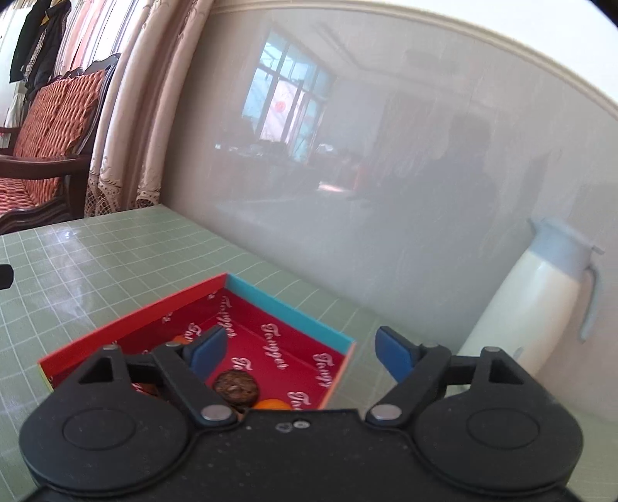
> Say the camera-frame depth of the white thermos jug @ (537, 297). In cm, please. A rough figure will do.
27 cm.
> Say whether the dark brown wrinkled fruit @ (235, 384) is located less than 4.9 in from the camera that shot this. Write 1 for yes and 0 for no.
0
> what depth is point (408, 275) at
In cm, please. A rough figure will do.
The depth is 46 cm.
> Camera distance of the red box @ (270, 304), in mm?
It's roughly 315 mm from the lens.
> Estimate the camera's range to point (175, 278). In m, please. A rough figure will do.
About 0.38 m from the camera.
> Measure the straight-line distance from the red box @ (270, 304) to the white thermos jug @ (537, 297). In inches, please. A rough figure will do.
Best guess: 13 in.
